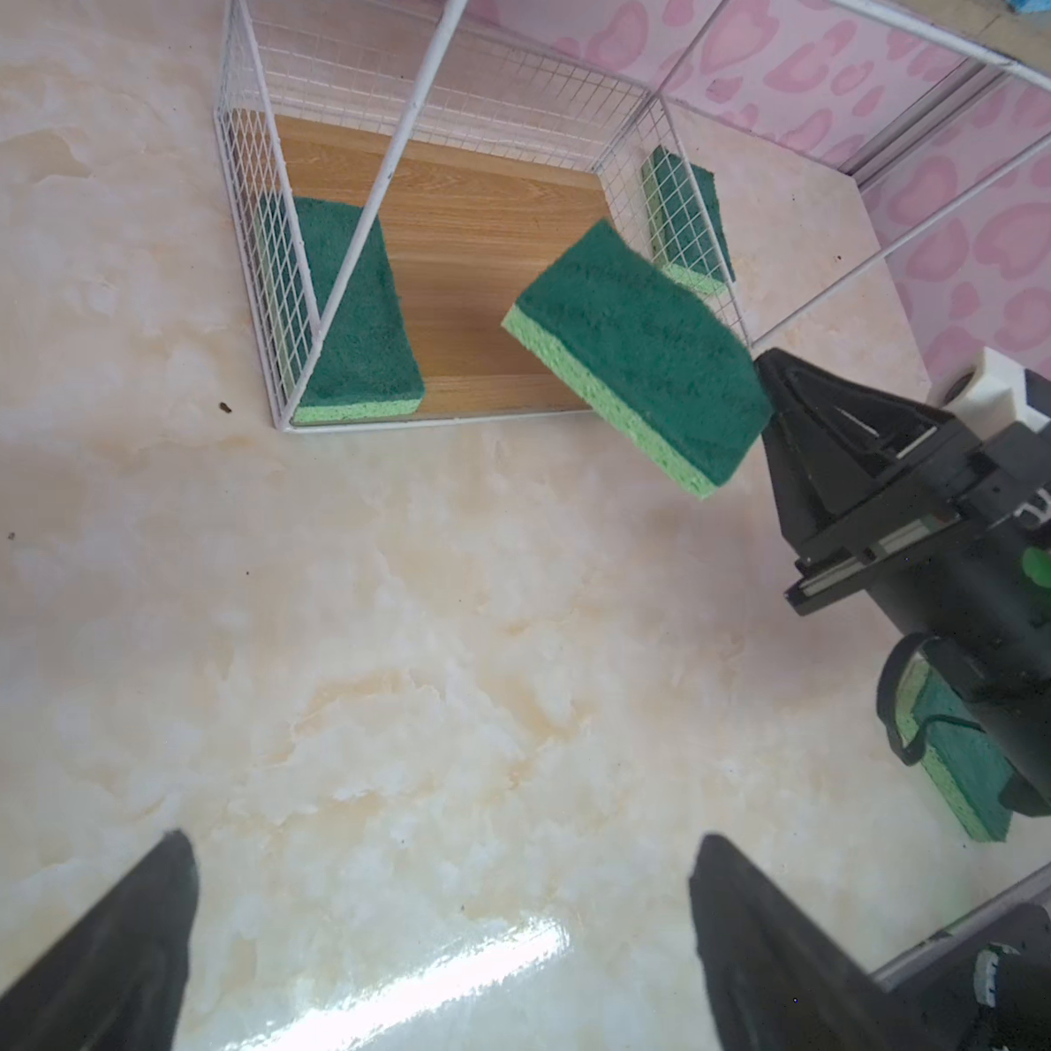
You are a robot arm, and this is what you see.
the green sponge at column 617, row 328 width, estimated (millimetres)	110
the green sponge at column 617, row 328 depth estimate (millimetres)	254
